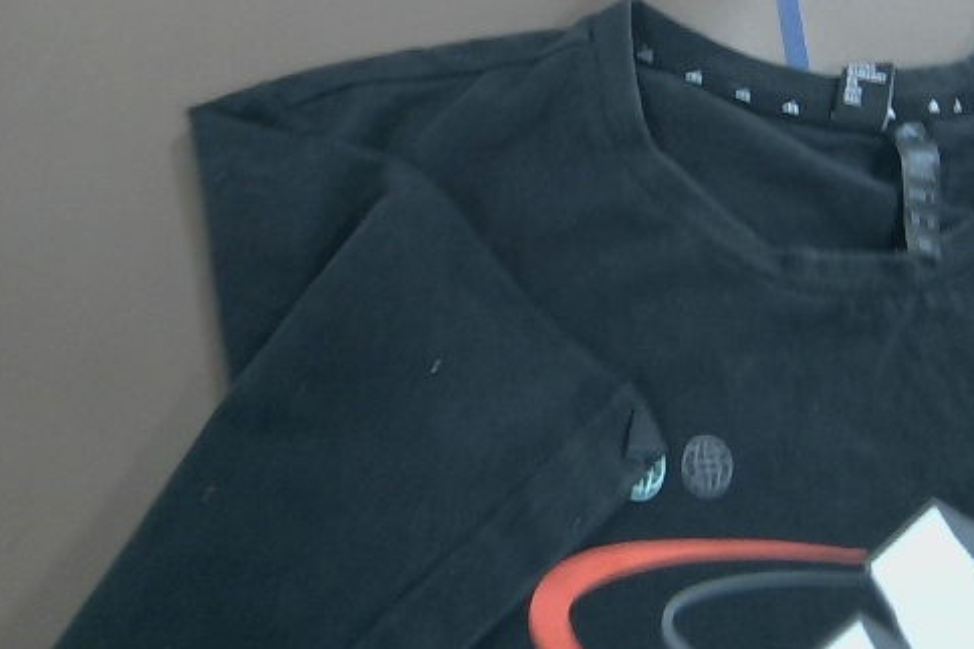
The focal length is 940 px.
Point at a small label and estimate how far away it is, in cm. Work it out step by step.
Position in the image: (864, 95)
Opposite edges: (836, 90), (890, 98)
Apparent size = √((890 - 836)² + (98 - 90)²) = 55 px
Physical size ≈ 2.2 cm
Distance from the camera = focal length × physical size / apparent size = 940 × 2.2 / 55 = 37.6 cm
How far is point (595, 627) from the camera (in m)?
0.28
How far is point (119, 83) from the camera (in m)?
0.32
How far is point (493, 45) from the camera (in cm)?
35.7
